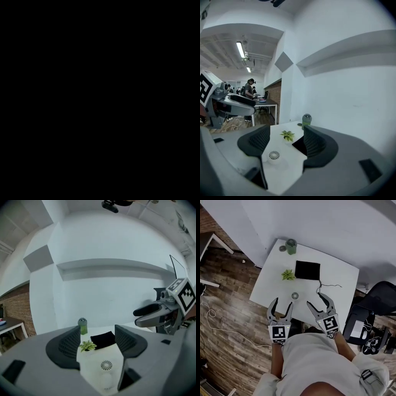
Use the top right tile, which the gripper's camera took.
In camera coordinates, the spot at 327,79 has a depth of 524 mm.
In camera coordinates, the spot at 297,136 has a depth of 415 mm.
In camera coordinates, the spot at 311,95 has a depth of 686 mm.
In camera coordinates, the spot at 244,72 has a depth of 3070 mm.
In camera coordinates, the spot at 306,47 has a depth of 500 mm.
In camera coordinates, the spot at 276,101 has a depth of 1829 mm.
